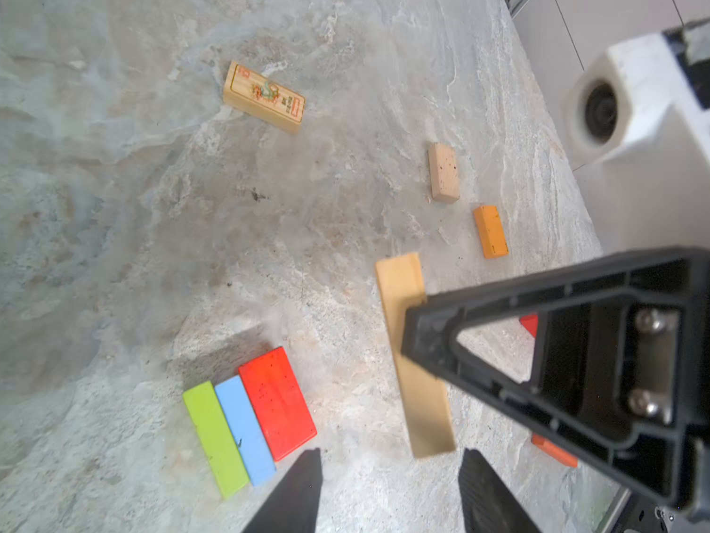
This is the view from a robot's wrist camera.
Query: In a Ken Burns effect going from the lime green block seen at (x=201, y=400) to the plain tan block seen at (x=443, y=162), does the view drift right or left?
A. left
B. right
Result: B
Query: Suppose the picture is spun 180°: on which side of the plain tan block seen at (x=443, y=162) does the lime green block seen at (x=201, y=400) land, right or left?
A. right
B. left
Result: A
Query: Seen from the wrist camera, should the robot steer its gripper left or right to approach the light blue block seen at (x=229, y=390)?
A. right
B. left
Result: B
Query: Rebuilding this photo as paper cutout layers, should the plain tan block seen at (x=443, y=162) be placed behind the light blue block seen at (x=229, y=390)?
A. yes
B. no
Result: A
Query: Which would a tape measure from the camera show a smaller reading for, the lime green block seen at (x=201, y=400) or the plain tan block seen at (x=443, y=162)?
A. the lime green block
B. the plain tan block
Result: A
